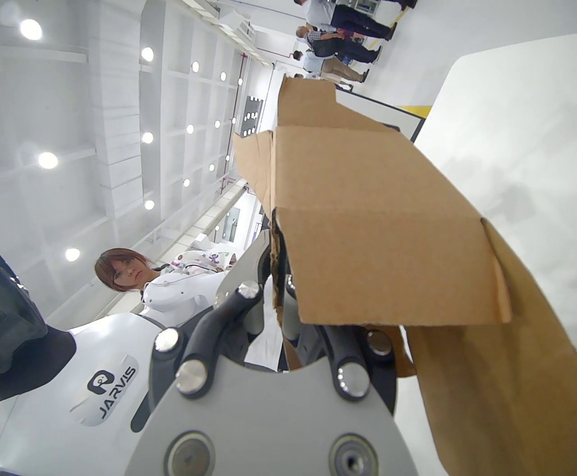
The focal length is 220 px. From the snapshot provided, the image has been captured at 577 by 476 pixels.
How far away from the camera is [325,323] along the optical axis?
0.197ft

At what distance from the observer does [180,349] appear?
0.06 meters

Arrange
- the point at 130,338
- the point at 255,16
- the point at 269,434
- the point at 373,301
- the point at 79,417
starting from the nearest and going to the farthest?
the point at 269,434 → the point at 373,301 → the point at 79,417 → the point at 130,338 → the point at 255,16

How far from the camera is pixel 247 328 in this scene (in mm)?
80

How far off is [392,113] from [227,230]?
215.65 inches

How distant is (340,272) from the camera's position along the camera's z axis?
0.218ft

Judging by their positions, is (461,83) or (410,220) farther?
(461,83)

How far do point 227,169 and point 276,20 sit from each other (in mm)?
4007

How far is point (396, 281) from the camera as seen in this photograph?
0.07 metres

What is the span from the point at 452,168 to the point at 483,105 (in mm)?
110

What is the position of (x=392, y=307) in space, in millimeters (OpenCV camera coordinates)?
(33, 24, 62)

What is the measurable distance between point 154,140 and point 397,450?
5456mm

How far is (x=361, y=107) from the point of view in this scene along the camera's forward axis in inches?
52.18

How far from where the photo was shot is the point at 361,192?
0.09m

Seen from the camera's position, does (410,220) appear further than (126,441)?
No

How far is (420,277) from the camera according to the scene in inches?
2.63

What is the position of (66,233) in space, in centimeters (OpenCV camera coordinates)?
(-377.0, 12.7, 349.9)

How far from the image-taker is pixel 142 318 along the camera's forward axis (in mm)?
424

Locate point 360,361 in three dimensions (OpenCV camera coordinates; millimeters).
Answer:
(21, 37, 56)

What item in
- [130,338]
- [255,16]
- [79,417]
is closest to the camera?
[79,417]

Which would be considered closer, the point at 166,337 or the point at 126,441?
the point at 166,337

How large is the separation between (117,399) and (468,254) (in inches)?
17.19
